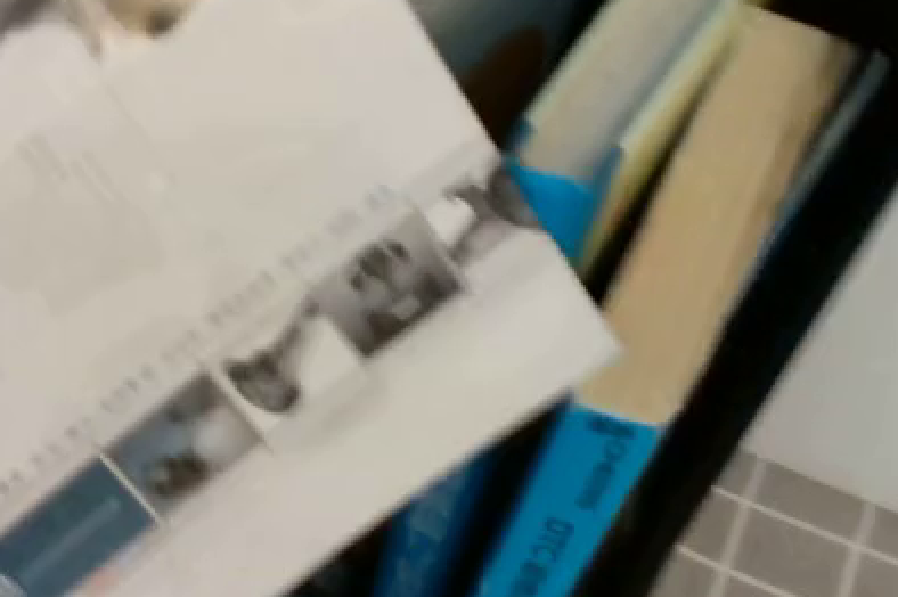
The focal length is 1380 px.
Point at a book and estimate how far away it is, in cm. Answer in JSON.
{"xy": [771, 99], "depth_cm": 36.6}
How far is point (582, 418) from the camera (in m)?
0.287
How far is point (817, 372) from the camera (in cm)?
56.6
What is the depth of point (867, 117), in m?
0.405
